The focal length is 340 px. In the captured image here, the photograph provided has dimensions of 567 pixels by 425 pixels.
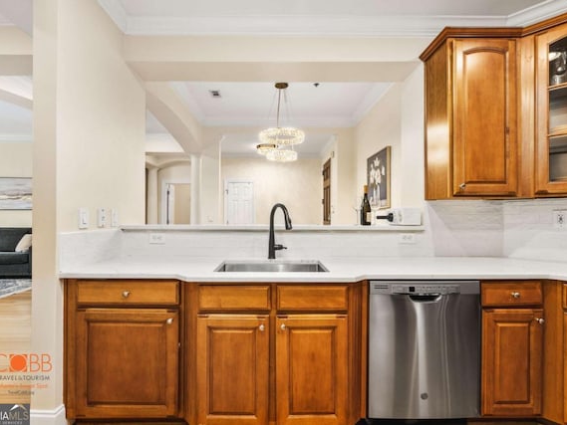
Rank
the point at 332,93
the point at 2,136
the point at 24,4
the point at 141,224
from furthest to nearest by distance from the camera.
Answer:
the point at 2,136
the point at 332,93
the point at 141,224
the point at 24,4

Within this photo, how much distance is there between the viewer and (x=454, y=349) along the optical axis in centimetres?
180

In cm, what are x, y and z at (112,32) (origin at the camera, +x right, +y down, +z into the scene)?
(-116, -122, 232)

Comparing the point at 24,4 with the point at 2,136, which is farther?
the point at 2,136

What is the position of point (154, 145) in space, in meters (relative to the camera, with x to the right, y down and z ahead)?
(-2.49, -1.30, 6.66)

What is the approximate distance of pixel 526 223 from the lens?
2451 mm

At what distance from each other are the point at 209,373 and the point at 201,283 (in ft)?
1.53

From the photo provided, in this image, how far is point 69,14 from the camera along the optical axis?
6.05 feet

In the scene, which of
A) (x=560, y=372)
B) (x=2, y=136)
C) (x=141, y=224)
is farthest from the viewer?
(x=2, y=136)

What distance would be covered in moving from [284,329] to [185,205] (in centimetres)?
908

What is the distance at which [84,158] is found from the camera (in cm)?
200

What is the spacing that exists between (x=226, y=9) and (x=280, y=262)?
5.88 ft

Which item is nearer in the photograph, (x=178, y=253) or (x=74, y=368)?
(x=74, y=368)

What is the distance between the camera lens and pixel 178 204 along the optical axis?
10.2 meters

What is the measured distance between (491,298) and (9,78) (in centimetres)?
496

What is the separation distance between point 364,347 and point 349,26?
2162 millimetres

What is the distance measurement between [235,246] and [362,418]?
1.33 metres

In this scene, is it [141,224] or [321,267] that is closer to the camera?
[321,267]

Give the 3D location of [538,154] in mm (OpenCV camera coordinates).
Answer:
(1545, -350, 2069)

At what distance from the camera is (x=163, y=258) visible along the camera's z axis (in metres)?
2.46

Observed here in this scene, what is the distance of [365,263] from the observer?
7.28 ft

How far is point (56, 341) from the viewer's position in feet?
5.81

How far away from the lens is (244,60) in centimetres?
250
